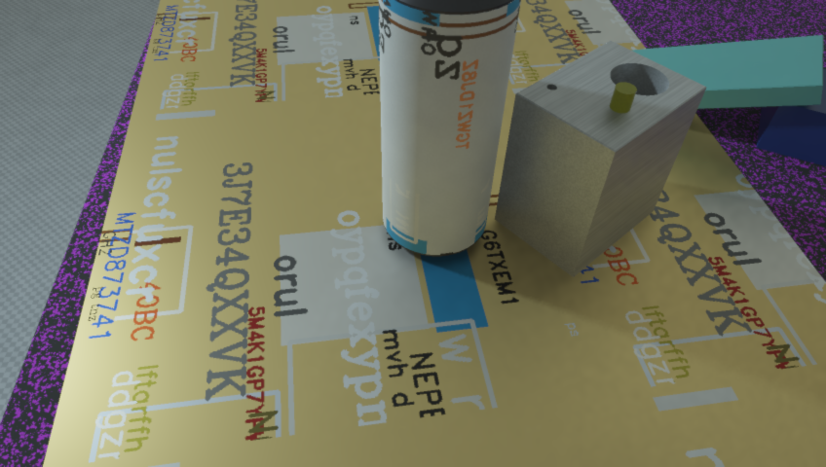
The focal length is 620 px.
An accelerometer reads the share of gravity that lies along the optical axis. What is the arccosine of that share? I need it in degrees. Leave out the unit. 43
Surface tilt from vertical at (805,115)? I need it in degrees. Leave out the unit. 0
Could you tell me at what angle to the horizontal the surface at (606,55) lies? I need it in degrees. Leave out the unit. 0
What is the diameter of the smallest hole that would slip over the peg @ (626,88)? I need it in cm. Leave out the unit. 0.9
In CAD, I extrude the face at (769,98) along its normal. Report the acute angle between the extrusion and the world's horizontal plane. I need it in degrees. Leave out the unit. 0
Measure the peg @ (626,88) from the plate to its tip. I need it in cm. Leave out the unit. 0.9
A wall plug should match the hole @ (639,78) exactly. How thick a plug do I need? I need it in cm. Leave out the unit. 2.6
